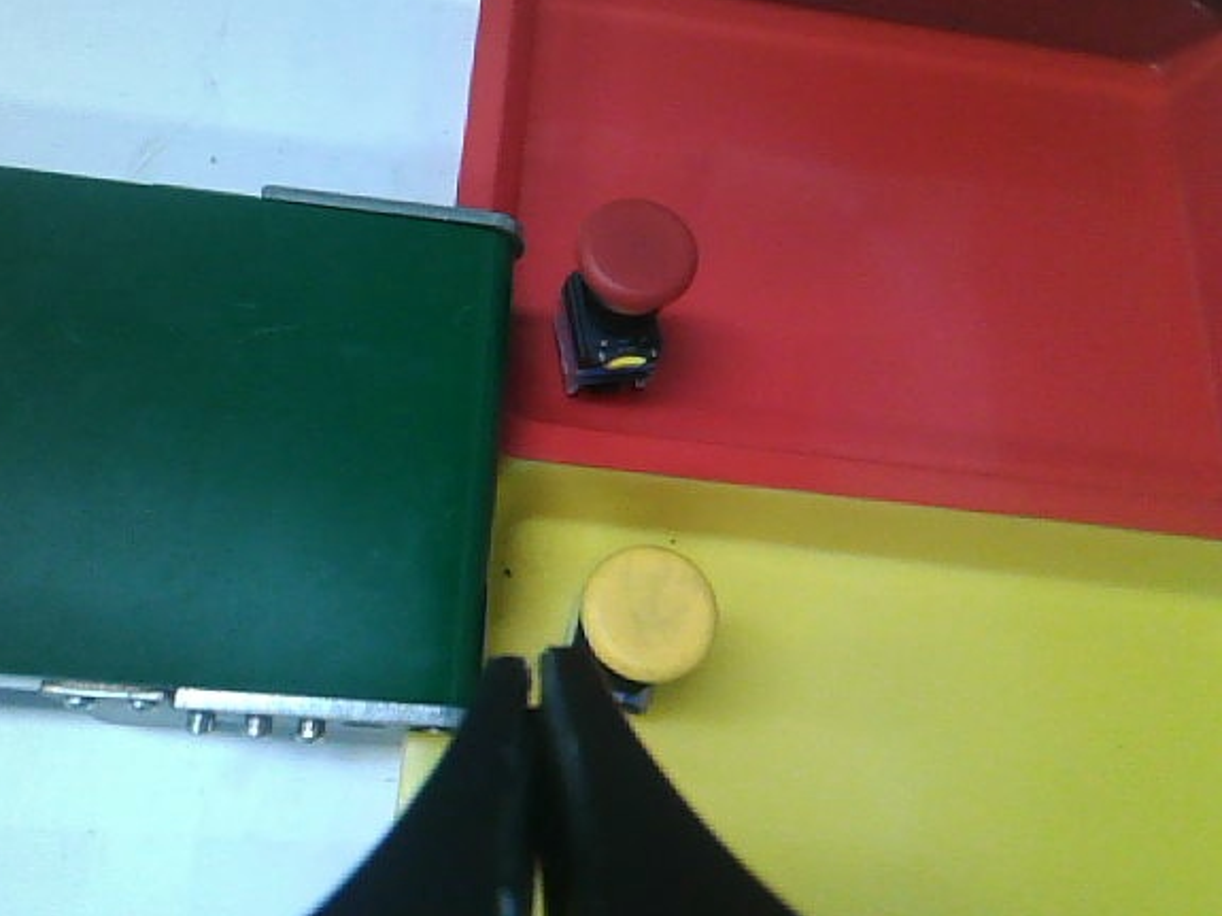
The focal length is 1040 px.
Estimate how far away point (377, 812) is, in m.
0.332
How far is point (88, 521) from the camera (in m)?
0.280
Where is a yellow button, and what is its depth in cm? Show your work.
Position in the image: (651, 613)
Endpoints: (581, 615), (715, 615)
Size in the image = 715 - 581 = 134 px
True size ≈ 3.7 cm
Depth = focal length * true size / size in the image = 1040 * 3.7 / 134 = 28.7 cm
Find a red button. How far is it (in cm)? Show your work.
Position in the image: (636, 251)
Endpoints: (579, 257), (696, 257)
Size in the image = 696 - 579 = 117 px
True size ≈ 3.6 cm
Depth = focal length * true size / size in the image = 1040 * 3.6 / 117 = 32.0 cm
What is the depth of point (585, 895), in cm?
7.3
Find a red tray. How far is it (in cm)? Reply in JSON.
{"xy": [948, 188], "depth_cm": 44.1}
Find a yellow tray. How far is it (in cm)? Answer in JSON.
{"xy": [948, 725], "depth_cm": 36.0}
